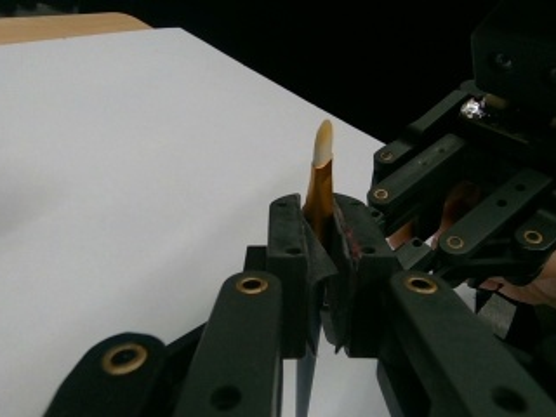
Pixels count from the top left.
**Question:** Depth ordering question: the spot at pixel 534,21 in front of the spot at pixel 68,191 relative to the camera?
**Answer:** yep

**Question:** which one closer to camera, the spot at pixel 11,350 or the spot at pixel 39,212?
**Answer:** spot at pixel 11,350

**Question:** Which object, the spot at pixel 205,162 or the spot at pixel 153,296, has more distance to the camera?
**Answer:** spot at pixel 205,162

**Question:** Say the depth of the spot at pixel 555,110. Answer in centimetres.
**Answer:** 13.5

